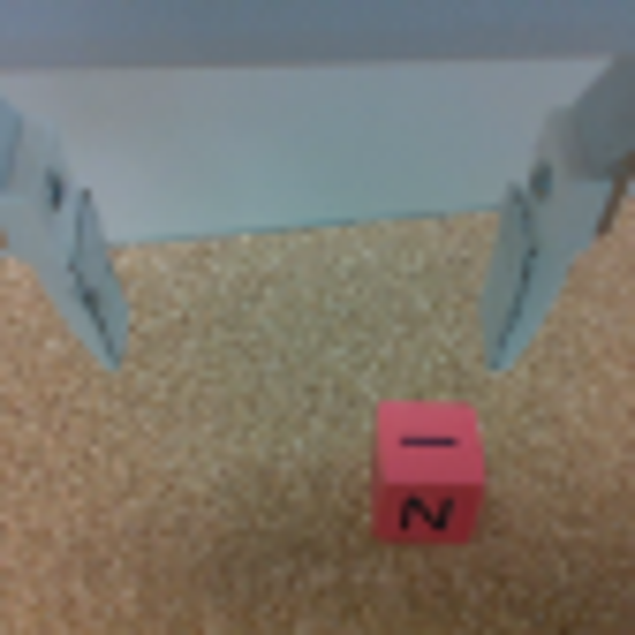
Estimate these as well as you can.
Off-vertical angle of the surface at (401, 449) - 81 degrees
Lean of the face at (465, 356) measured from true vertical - 90 degrees
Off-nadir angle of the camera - 45 degrees
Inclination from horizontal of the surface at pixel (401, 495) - 86 degrees
